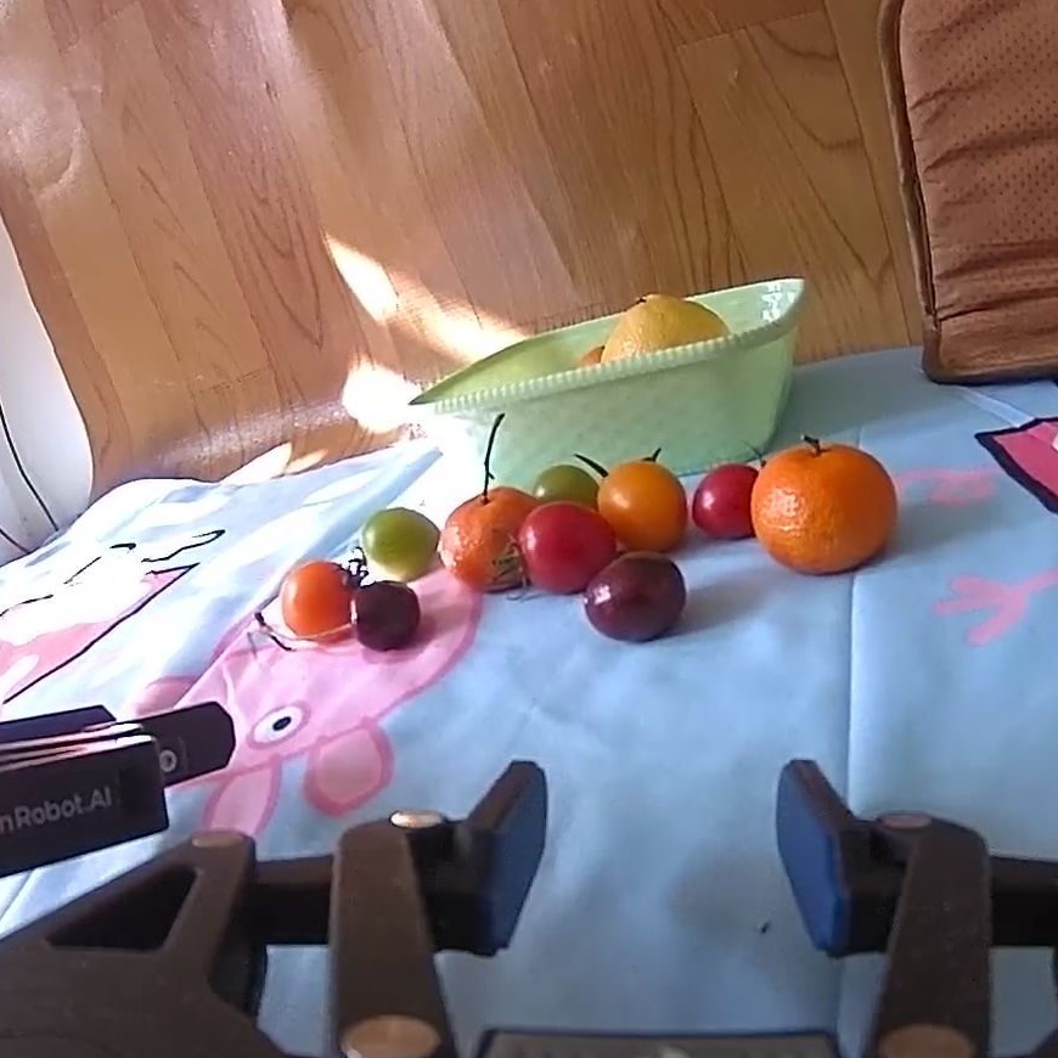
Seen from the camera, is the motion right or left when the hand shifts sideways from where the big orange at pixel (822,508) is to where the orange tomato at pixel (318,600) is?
left

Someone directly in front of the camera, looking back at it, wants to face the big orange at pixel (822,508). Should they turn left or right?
left

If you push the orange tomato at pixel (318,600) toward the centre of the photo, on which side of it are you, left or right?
left

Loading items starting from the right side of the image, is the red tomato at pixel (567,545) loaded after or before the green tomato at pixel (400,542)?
before

